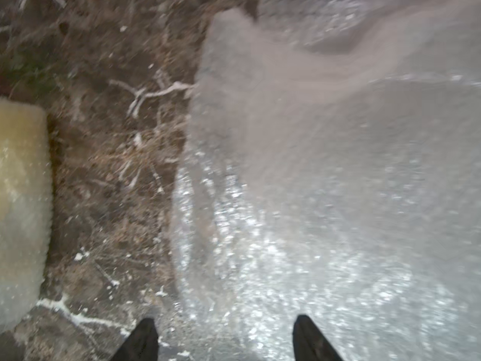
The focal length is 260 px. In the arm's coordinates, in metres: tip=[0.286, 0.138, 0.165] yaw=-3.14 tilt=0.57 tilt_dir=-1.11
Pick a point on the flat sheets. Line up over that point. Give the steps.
Flat sheets: pixel (395, 174)
Going straight down, the gripper lands at: (270, 249)
Offset right in the image ≈ 0.104 m
Offset up in the image ≈ 0.065 m
Image right, in the arm's axes = (cos(yaw), sin(yaw)) = (cos(-3.14), sin(-3.14)) = (-1.000, -0.002)
Image up, in the arm's axes = (-sin(yaw), cos(yaw)) = (0.002, -1.000)
Move = offset right * image right + offset up * image up = 0.104 * (-1.000, -0.002) + 0.065 * (0.002, -1.000) = (-0.104, -0.065) m
Goal = tip + move = (0.286, 0.138) + (-0.104, -0.065) = (0.182, 0.073) m
Distance to move = sqrt((-0.104)^2 + (-0.065)^2) = 0.123 m
Lined up already (within 0.02 m)? 0.123 >= 0.02, so no
